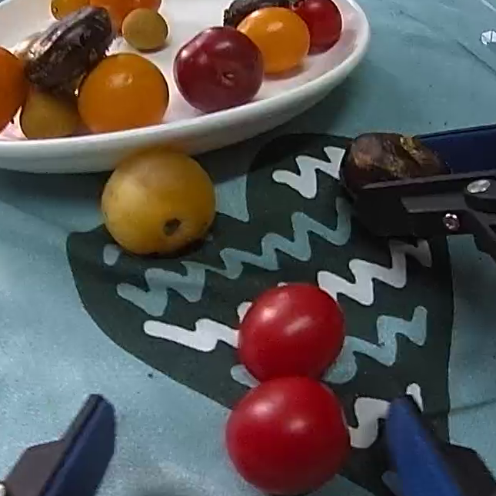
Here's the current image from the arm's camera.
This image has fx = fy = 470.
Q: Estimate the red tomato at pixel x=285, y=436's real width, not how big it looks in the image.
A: 0.028 metres.
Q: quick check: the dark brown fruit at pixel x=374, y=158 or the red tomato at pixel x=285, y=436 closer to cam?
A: The red tomato.
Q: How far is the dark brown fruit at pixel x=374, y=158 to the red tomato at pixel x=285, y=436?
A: 0.101 metres.
